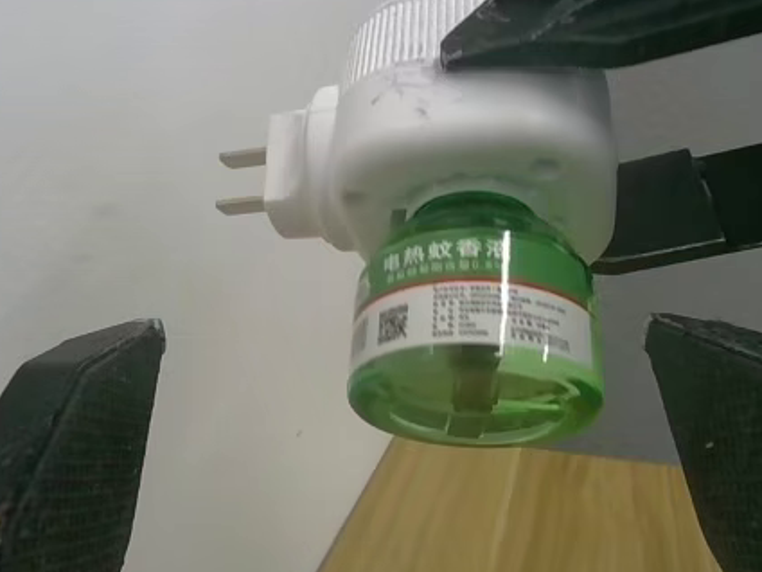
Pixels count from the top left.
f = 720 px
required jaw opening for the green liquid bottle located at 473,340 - 35 mm
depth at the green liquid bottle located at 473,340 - 94 mm
